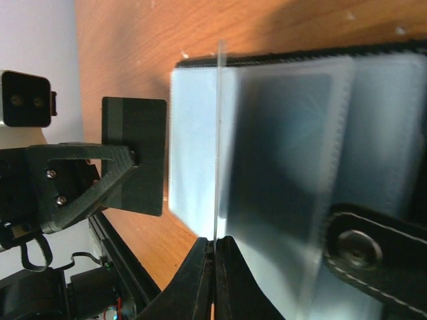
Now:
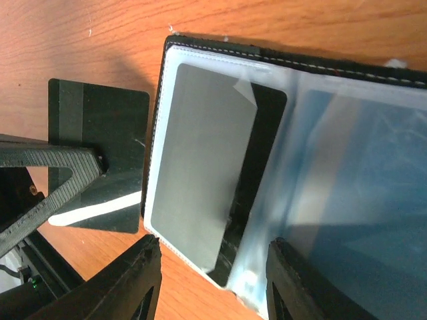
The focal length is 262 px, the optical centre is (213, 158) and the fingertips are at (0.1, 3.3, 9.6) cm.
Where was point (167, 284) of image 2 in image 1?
[182, 251]
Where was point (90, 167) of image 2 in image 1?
[125, 159]
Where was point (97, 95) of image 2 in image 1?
[131, 105]
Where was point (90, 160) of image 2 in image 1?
[125, 153]
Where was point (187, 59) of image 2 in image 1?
[183, 75]
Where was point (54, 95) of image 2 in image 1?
[105, 108]
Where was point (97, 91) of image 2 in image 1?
[131, 102]
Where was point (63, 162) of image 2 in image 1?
[107, 155]
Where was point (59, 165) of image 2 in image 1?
[105, 157]
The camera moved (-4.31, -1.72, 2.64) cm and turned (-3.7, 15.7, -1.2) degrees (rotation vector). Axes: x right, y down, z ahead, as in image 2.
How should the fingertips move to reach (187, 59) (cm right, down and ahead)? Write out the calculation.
Same point in image 1: (183, 75)
Lens distortion: small
Corrected for the turn = (183, 75) rotated by (3.7, -15.7, 1.2) degrees = (106, 47)
Shift in x = 106 - 187 = -81 px
Pixels from centre = 106 - 213 = -107 px
Depth = (focal length * move right - pixels from centre * move ahead) / shift = (262 * (-4.31) - (-107) * 2.64) / (-81) = (-1129.22 - (-282.48)) / (-81) = -846.74 / (-81) = 10.5 cm
Right of the camera = (x - centre x) * depth / focal length = (187 - 213) * 10.5 / 262 = -1.0 cm
Down from the camera = (y - centre y) * depth / focal length = (59 - 158) * 10.5 / 262 = -4.0 cm
Offset = (right, down, depth) - fingertips = (-1.0, -4.0, 10.5) - (0.1, 3.3, 9.6) = (-1.1, -7.3, 0.9) cm
Would the fingertips close on that exact spot? no
